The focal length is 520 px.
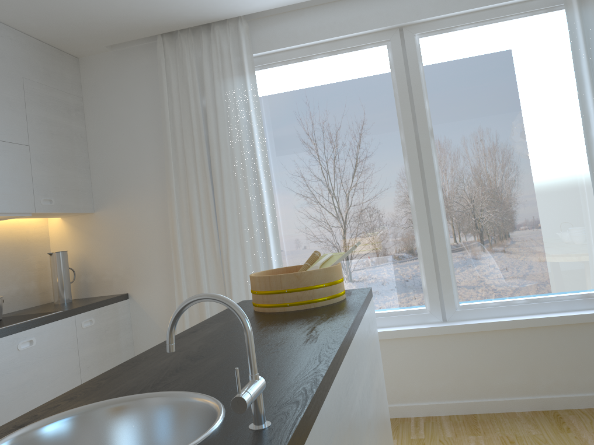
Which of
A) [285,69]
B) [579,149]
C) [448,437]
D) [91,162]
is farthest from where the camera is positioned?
[91,162]

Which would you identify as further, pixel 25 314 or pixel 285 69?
pixel 285 69

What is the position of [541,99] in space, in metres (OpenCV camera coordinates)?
(1.52, -0.76, 3.16)

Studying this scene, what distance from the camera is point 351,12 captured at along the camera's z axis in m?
3.31

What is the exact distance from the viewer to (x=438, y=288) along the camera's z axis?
3342 mm

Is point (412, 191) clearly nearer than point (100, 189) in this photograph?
Yes

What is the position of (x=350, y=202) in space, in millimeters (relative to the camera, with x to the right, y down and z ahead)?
(357, -133, 3432)

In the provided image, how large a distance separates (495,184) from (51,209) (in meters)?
2.82

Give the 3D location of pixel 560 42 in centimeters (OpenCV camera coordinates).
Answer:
(163, -111, 313)

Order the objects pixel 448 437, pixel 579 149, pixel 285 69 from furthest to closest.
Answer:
1. pixel 285 69
2. pixel 579 149
3. pixel 448 437

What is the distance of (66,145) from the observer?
351cm

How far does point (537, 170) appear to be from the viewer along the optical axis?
318cm

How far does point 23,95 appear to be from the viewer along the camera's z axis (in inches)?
124

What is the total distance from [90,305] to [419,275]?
2083 mm

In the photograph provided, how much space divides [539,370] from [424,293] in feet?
2.56

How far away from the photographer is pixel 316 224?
3.48 m

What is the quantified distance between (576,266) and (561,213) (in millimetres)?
328

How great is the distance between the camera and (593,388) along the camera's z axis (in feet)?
10.0

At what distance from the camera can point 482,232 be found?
10.7 ft

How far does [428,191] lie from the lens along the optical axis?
3289mm

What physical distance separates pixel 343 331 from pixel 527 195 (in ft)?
7.29

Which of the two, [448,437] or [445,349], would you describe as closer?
[448,437]

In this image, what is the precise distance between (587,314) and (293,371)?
2537mm
